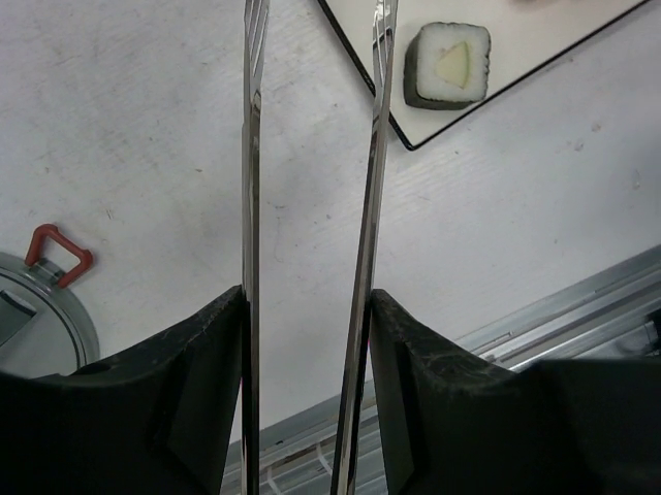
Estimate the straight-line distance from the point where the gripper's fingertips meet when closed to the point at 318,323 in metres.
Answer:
0.160

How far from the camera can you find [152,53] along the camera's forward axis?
239 mm

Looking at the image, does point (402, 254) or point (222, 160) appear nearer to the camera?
point (222, 160)

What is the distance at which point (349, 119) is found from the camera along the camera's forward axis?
0.851 feet

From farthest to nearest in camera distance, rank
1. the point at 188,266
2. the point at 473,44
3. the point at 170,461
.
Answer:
1. the point at 188,266
2. the point at 473,44
3. the point at 170,461

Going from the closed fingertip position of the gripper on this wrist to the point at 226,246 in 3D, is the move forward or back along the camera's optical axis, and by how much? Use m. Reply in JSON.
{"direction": "forward", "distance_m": 0.131}

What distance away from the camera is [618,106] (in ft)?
0.879

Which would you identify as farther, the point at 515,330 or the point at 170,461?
the point at 515,330

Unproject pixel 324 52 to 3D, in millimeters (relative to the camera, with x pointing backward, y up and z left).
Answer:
(-246, 122, -1)

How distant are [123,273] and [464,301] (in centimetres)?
24.9

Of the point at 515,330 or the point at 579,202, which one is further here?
the point at 515,330

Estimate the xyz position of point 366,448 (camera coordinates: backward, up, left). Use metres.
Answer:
(-0.350, -0.171, -0.038)

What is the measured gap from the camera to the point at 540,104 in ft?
0.868

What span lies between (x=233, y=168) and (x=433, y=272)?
15.9 cm

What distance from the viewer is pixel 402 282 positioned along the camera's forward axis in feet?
0.980

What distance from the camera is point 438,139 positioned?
0.267 metres

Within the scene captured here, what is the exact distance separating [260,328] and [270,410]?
0.076 m

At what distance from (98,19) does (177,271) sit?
16.0cm

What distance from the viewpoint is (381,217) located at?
0.923ft

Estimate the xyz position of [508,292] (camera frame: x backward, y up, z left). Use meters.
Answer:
(-0.308, -0.031, -0.142)

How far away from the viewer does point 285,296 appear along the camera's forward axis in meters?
0.296

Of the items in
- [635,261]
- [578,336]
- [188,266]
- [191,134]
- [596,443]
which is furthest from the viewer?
[578,336]

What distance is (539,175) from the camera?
0.280 metres

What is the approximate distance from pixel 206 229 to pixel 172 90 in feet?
0.294

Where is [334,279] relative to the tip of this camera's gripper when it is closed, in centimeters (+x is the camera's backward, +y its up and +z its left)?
(-14.5, -0.4, -1.4)

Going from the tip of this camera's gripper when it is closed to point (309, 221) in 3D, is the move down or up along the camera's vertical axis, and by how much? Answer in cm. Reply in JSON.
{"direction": "up", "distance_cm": 3.8}

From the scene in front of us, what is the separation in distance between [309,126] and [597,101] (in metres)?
0.192
